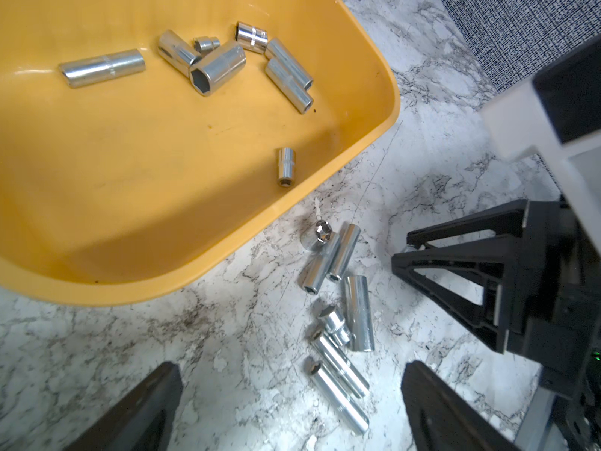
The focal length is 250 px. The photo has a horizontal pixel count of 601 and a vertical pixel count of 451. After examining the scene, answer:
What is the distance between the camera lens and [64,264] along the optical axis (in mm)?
111

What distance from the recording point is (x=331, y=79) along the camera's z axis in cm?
21.6

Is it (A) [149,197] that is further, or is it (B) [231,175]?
(B) [231,175]

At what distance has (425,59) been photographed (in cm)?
37.8

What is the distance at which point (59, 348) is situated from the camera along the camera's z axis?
0.104 meters

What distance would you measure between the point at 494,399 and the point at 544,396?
2.95 inches

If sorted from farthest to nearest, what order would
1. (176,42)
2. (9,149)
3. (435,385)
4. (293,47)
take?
(293,47) > (176,42) > (9,149) > (435,385)

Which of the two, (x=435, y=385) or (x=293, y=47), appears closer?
(x=435, y=385)

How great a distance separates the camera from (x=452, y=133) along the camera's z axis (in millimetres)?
342

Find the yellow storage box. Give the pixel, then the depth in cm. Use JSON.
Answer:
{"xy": [35, 155], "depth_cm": 11.9}

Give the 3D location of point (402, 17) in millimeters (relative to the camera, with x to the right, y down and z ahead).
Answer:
(151, -290, 390)

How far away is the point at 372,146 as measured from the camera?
0.253 m

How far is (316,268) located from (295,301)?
0.080ft

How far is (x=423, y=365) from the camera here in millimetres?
92

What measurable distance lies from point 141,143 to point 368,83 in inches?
6.46

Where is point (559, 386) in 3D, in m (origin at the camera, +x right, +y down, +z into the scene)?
(0.125, 0.073, 0.128)

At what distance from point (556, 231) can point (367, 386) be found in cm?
12.9

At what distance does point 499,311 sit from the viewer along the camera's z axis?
0.450 feet
